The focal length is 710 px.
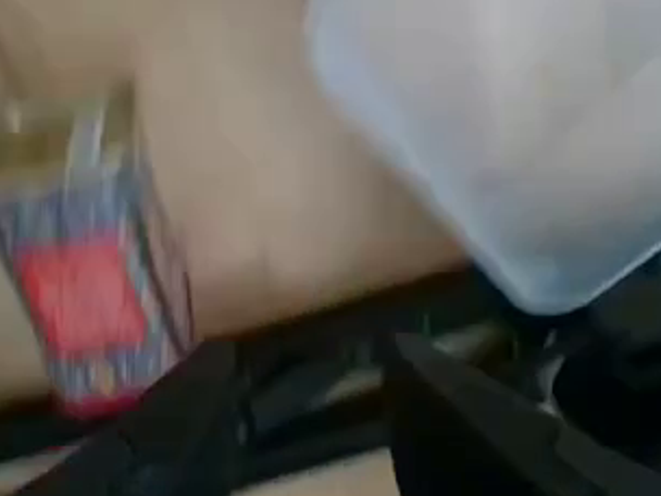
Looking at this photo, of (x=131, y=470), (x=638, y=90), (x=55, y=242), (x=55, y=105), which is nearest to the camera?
(x=131, y=470)

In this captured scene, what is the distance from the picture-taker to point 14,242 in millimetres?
184

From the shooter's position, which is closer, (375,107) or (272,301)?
(375,107)

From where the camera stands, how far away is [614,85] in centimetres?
26.1

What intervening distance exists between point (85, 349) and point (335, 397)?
0.370ft

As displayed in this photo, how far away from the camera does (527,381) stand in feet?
0.94

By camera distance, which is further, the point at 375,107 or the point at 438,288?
the point at 438,288

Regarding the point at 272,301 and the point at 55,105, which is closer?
the point at 55,105

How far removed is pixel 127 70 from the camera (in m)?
0.23

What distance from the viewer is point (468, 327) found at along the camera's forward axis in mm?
287

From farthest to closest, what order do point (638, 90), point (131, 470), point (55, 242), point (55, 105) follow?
point (638, 90) → point (55, 105) → point (55, 242) → point (131, 470)

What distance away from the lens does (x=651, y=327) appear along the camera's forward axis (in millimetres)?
241

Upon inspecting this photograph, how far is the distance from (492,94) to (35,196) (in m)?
0.16

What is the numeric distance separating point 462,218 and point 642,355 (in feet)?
0.26

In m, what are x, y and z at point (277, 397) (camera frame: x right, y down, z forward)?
(-0.021, 0.057, 0.268)

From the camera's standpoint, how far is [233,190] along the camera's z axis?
0.840ft

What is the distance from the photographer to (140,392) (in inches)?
8.50

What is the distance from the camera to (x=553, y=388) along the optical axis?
290 mm

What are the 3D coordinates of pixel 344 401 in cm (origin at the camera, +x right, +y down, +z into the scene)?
(0.5, 6.2, 28.9)

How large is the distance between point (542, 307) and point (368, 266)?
0.07m

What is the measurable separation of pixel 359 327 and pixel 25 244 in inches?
5.26

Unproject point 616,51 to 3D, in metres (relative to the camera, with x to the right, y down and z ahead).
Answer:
(0.098, -0.068, 0.254)

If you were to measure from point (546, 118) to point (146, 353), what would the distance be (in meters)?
0.16
